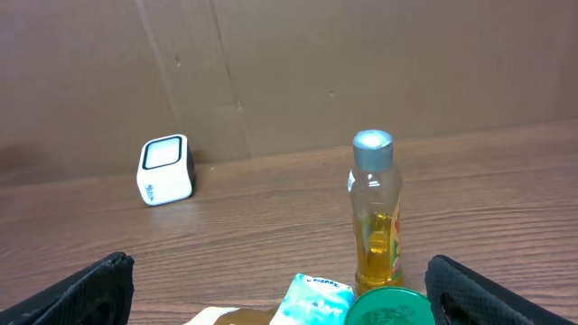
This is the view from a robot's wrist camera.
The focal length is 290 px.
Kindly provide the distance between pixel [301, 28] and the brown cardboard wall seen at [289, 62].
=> 6.4 cm.
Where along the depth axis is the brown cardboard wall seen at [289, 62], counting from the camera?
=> 55.6 cm.
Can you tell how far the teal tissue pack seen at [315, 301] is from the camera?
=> 22.5 cm.
